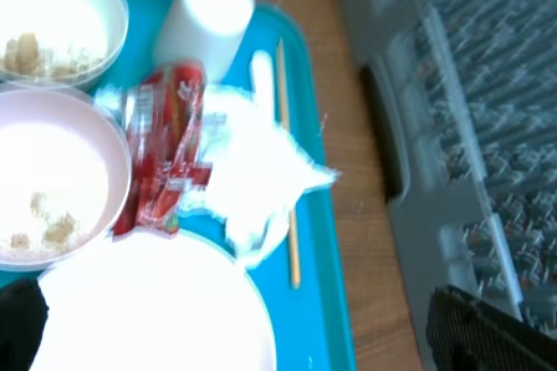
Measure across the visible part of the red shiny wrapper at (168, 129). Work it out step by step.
True span ≈ 12.3 cm
Edge pixels: (159, 230), (175, 64)
Span in pixels = √((175 - 159)² + (230 - 64)²) = 167 px
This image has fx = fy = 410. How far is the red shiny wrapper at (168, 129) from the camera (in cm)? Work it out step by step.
Depth = focal length · true span / span in pixels = 410 · 12.3 / 167 = 30.2 cm
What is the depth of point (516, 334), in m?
0.07
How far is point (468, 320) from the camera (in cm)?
8.0
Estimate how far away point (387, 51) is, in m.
0.41
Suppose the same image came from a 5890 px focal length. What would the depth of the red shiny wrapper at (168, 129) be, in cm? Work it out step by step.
Depth = focal length · true span / span in pixels = 5890 · 12.3 / 167 = 433.8 cm
